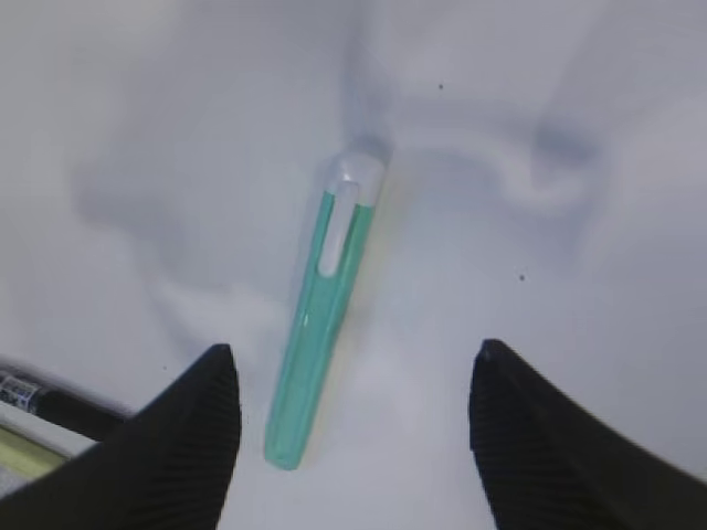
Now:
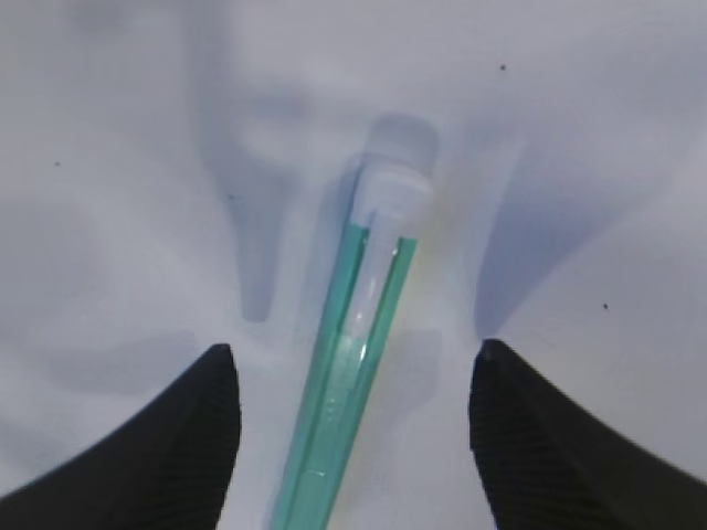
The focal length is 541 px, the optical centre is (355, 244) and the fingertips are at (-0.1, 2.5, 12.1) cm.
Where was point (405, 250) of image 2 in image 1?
[364, 215]
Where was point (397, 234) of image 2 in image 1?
[357, 199]
